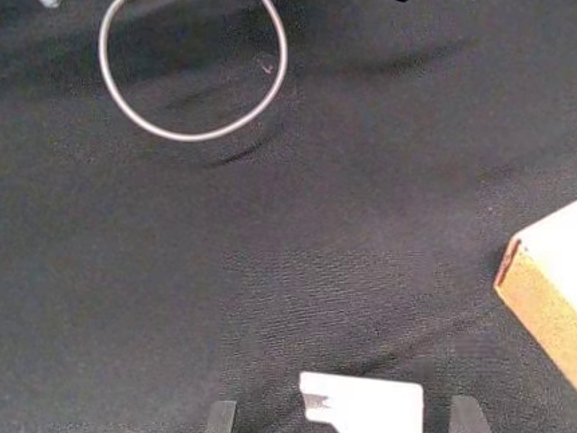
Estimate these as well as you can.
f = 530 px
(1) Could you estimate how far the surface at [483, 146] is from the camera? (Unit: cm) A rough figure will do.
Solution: around 26 centimeters
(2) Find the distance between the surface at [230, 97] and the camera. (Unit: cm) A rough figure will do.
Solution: around 30 centimeters
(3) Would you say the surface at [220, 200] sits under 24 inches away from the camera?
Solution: yes
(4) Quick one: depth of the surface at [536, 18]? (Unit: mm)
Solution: around 316 millimeters
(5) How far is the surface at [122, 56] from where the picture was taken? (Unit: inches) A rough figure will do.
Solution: around 13 inches
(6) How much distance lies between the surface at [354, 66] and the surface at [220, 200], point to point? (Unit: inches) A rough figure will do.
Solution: around 5 inches
